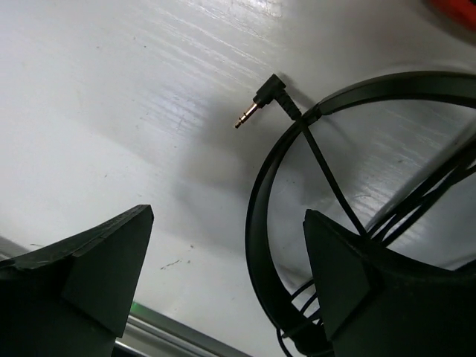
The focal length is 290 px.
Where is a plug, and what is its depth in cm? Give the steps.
Location: (273, 85)
Opposite edges: (235, 127), (280, 79)
Apparent span = √((280 − 235)² + (127 − 79)²) = 66 px
True span ≈ 3.1 cm
Depth = focal length × true span / apparent span = 290 × 3.1 / 66 = 13.6 cm
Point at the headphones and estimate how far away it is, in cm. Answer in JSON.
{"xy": [447, 87], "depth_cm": 11.2}
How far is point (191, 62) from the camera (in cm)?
13.6
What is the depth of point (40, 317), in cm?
6.9
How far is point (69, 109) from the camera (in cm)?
16.4
